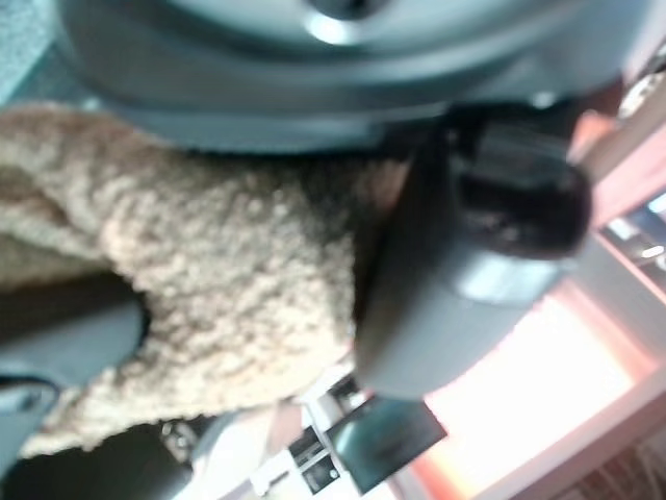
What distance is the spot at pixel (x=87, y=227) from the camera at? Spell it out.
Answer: Seven centimetres.
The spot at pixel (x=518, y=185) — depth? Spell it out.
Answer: Five centimetres.
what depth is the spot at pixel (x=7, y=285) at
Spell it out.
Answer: Six centimetres.
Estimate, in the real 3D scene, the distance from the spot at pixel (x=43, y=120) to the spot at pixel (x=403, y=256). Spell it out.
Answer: Eight centimetres.
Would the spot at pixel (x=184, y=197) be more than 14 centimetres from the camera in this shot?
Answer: No.
